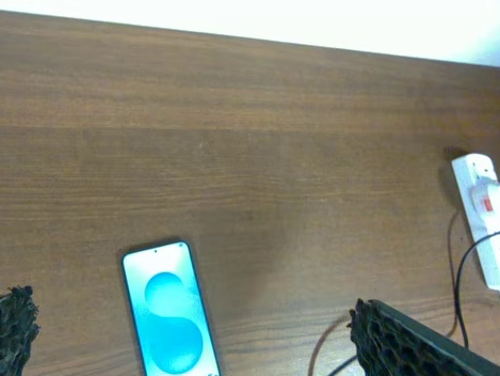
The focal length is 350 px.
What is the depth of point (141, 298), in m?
0.36
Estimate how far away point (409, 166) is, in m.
0.53
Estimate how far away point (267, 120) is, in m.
0.48
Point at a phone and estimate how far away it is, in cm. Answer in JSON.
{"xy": [164, 295], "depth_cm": 36.6}
